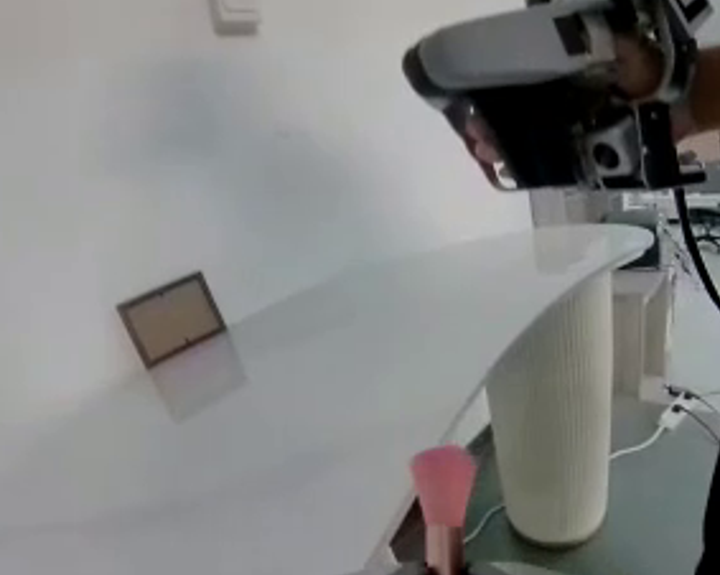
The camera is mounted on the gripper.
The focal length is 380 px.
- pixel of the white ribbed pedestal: (553, 415)
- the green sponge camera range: Not in this picture
